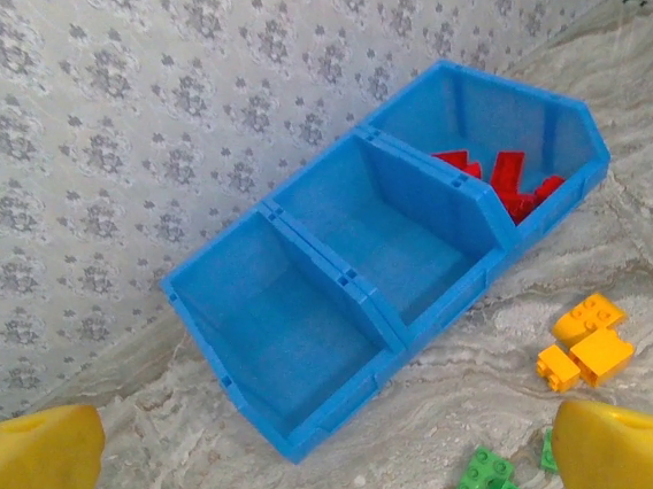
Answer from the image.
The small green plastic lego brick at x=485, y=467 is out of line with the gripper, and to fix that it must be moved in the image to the left.
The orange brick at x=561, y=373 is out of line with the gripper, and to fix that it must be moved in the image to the left.
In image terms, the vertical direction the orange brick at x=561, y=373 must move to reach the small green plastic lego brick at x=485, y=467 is down.
